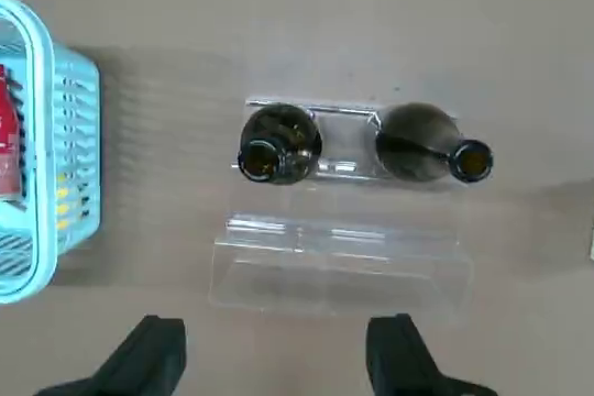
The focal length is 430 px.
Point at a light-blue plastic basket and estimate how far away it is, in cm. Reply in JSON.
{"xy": [8, 245], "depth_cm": 57.2}
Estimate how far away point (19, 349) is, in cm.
65.6
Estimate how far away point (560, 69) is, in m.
0.576
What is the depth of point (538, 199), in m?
0.601
